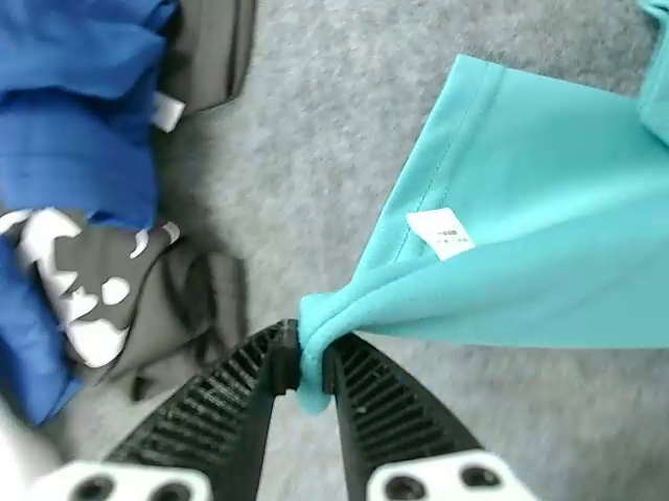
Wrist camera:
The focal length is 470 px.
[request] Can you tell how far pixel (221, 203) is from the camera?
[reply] 22.5 centimetres
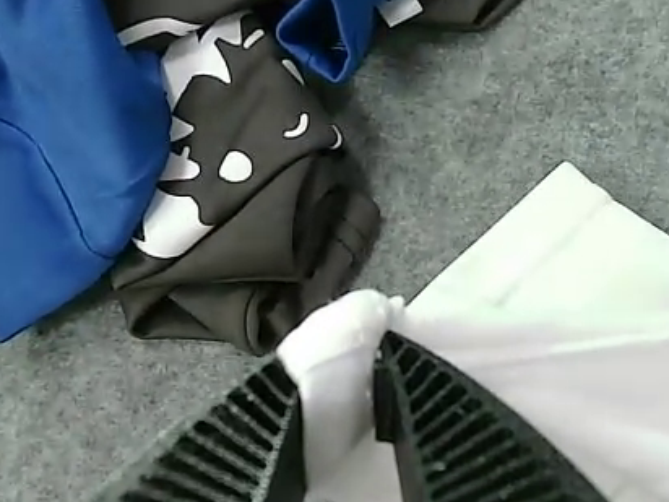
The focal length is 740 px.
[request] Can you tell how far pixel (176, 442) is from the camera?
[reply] 10.0 centimetres
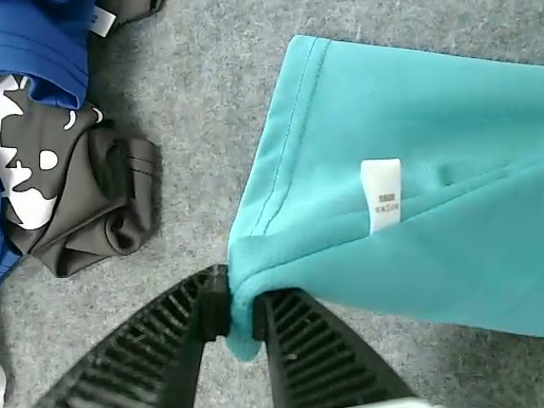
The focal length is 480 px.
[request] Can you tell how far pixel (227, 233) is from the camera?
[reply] 25.9 centimetres
